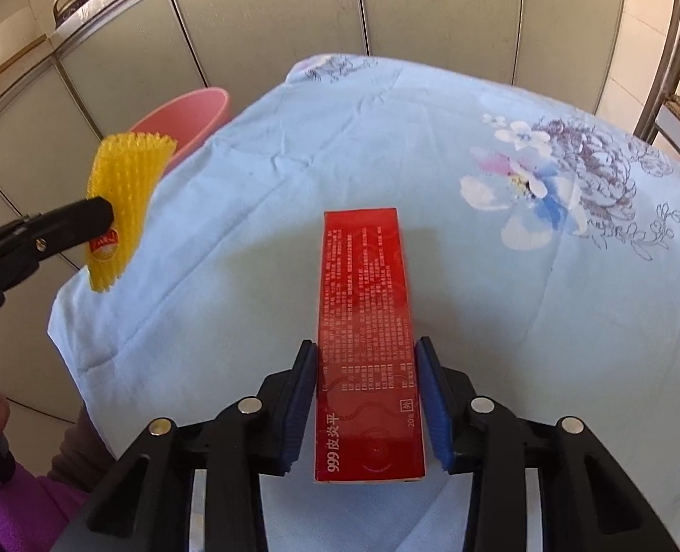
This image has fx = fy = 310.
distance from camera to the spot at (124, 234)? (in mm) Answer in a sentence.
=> From the viewpoint of this photo, the spot at (124, 234) is 127mm away.
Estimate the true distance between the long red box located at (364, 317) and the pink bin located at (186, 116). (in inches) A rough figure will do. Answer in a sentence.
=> The vector from the long red box located at (364, 317) to the pink bin located at (186, 116) has a length of 18in.
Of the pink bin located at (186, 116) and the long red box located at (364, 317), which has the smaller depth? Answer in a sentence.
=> Comparing how far the pink bin located at (186, 116) and the long red box located at (364, 317) are from the camera, the nearer is the long red box.
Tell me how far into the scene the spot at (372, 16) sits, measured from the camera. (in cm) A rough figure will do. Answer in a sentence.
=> In this image, the depth of the spot at (372, 16) is roughly 50cm.
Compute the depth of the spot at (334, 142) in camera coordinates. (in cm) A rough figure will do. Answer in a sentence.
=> The camera sees the spot at (334, 142) at a depth of 25cm.
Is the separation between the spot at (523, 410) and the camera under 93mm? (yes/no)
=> No
